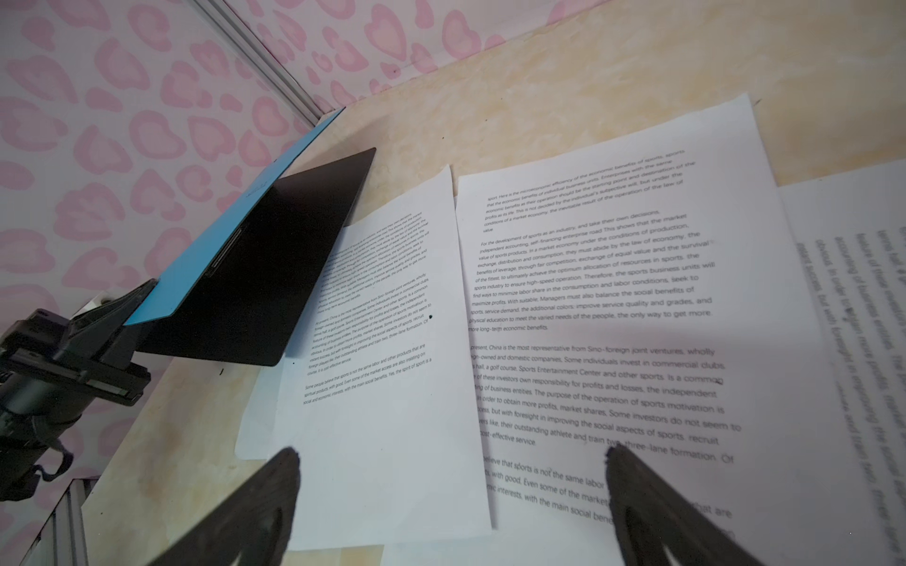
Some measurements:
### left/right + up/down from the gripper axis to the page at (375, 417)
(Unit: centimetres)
left by 5 centimetres, down by 11 centimetres

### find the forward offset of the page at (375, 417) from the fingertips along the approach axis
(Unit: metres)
0.11 metres

